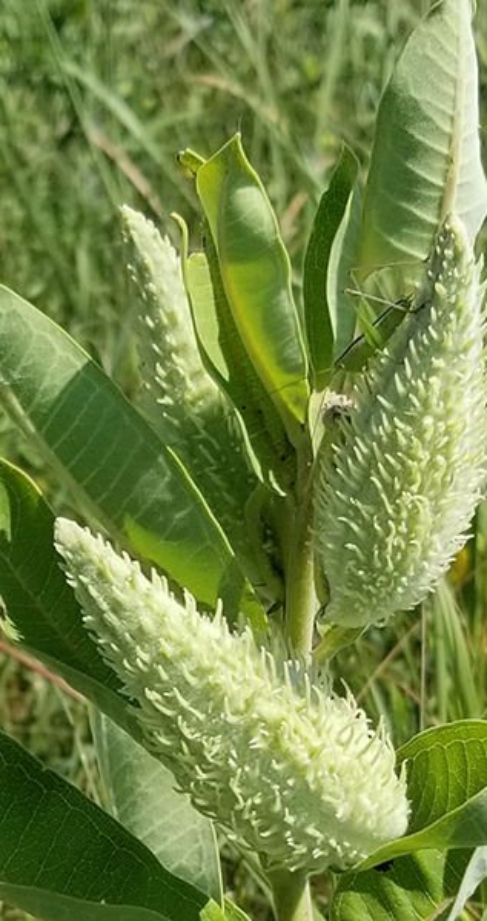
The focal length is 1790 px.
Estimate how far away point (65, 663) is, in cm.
41.5
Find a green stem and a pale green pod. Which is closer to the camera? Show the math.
Green stem: at (301, 564), depth: about 41.0 cm
Pale green pod: at (240, 719), depth: about 36.2 cm
Depths: 36.2 < 41.0
Closer: pale green pod
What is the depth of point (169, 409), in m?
0.408
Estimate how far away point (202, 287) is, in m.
0.409
